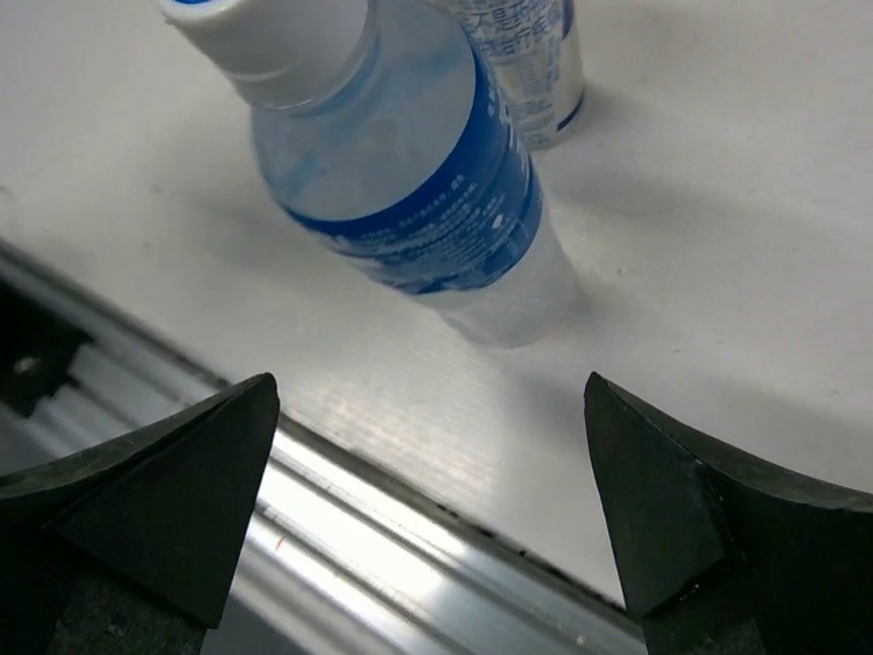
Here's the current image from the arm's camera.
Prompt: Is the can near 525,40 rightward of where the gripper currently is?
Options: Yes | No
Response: Yes

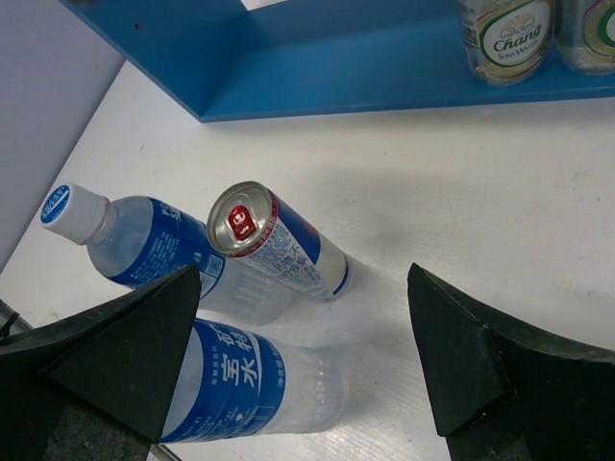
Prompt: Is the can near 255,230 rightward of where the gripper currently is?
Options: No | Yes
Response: No

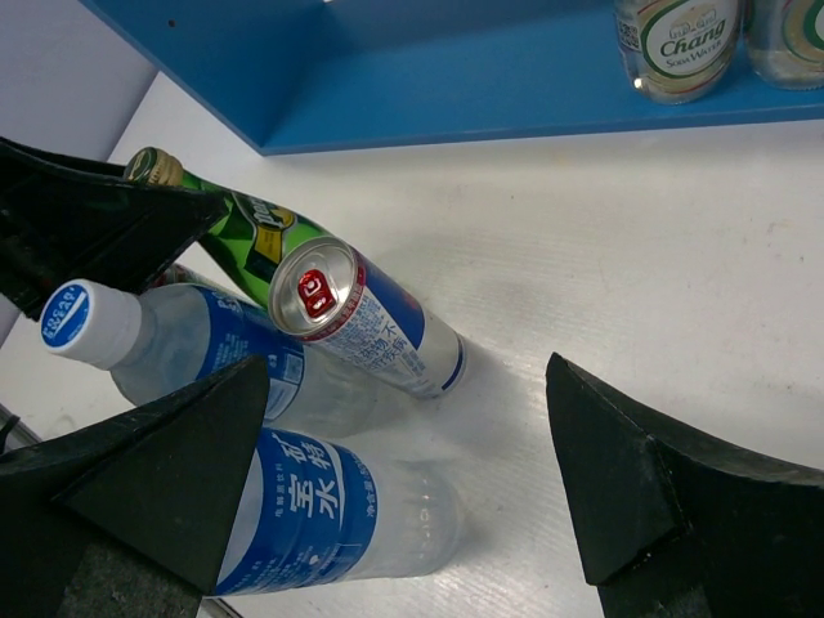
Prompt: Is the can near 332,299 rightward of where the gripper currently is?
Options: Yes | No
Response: No

